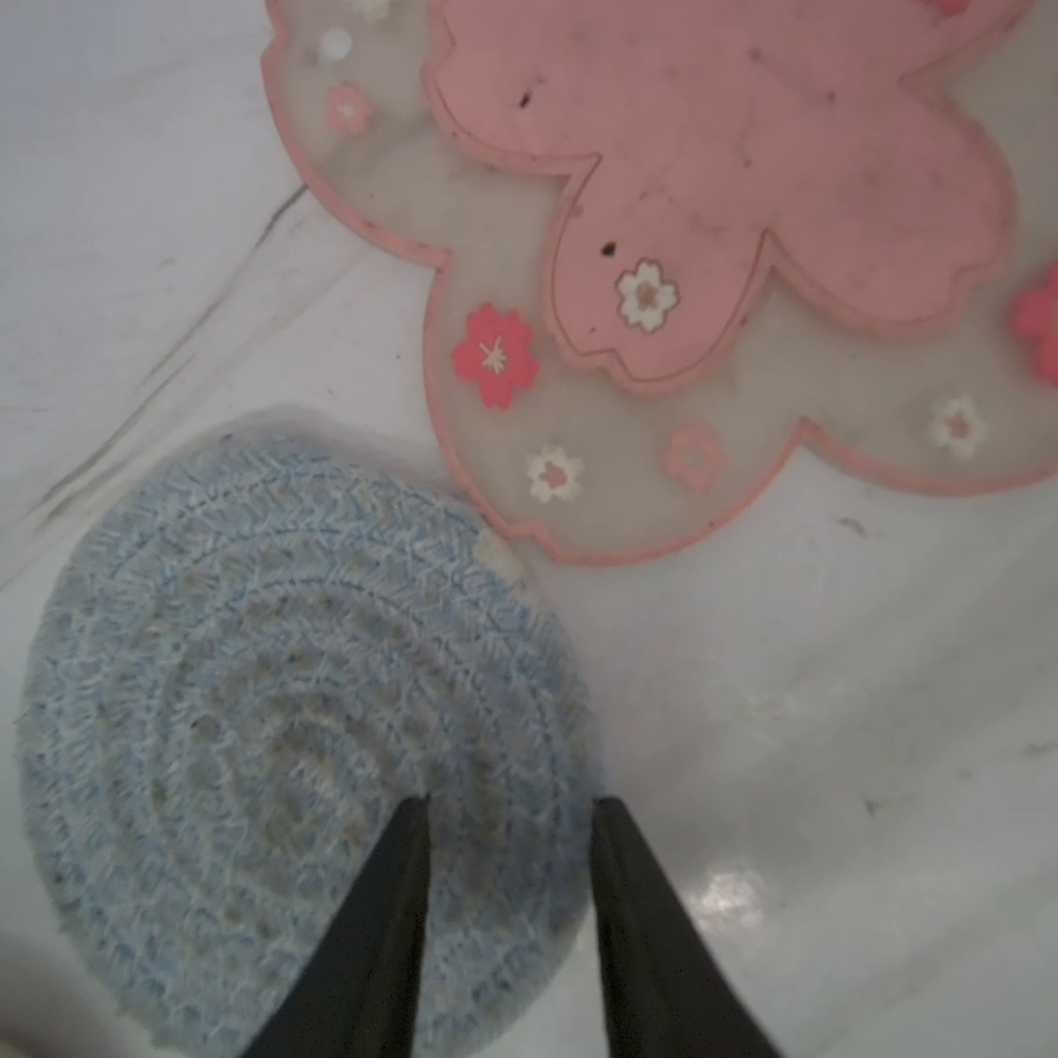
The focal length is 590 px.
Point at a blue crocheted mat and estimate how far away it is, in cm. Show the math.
Pixel: (278, 686)
Endpoints: (17, 740), (594, 740)
Size in pixels = 594 - 17 = 577 px
True size: about 10.8 cm
Distance from the camera = focal length * true size / size in pixels = 590 * 10.8 / 577 = 11.0 cm
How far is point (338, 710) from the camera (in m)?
0.104
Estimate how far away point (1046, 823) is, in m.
0.098
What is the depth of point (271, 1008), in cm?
10.7
